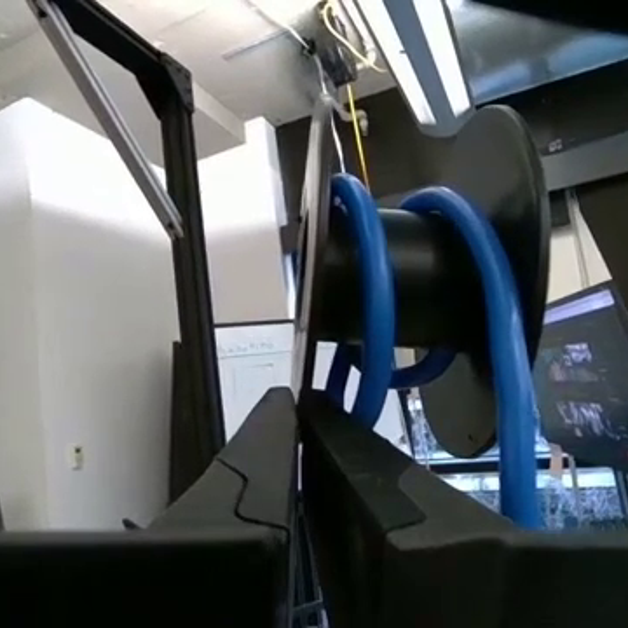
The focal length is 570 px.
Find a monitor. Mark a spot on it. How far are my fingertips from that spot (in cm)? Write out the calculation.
Where the fingertips would meet: at (298, 412), depth ~ 10.9 cm
Monitor: at (604, 417), depth ~ 99.5 cm
Ahead = object depth - fingertip depth = 99.5 - 10.9 = 88.6 cm
Right of the fingertips ~ 63.2 cm
Down from the fingertips ~ 16.2 cm
Distance = sqrt(ahead**2 + right**2 + down**2) = sqrt(88.6**2 + 63.2**2 + 16.2**2) = 110.0 cm
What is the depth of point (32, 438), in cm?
269.6
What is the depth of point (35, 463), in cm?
267.4
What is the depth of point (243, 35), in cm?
293.4
